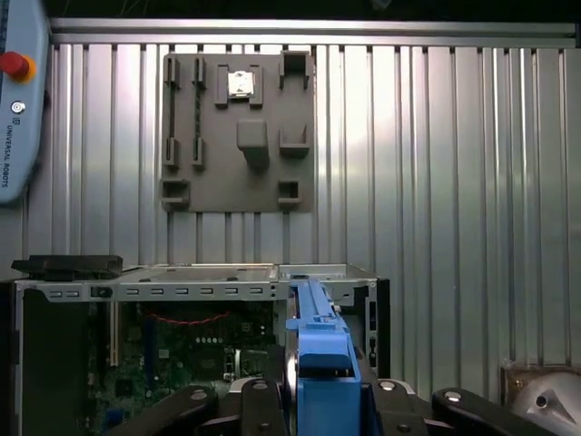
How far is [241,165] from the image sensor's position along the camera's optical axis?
1.610 feet

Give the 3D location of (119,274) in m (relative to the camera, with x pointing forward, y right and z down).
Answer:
(0.355, -0.170, 0.052)

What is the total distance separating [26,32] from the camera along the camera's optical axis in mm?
457

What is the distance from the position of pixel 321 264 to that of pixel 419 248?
0.473 feet

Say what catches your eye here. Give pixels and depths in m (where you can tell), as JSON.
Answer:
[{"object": "fixture plate", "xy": [239, 133], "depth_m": 0.350}, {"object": "button", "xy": [12, 64]}]

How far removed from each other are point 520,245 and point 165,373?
520 millimetres

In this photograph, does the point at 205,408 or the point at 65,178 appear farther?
the point at 65,178

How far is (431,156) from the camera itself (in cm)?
50.5

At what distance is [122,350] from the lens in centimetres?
46.4

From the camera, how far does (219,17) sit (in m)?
0.513

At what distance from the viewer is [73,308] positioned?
0.430m

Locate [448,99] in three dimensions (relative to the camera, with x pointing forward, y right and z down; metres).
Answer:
(0.508, 0.226, -0.176)

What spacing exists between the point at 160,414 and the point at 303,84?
18.51 inches

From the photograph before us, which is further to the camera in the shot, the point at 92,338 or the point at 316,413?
the point at 92,338

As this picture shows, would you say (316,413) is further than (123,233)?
No

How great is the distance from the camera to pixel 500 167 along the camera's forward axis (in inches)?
20.00

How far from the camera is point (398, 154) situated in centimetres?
50.5

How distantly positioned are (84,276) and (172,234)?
16.2cm
